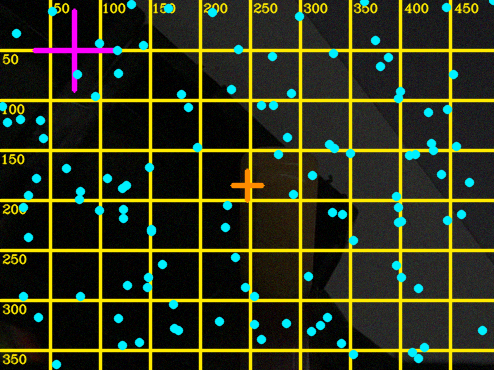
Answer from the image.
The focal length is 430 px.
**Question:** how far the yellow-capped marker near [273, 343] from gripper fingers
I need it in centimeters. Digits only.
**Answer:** 1.6

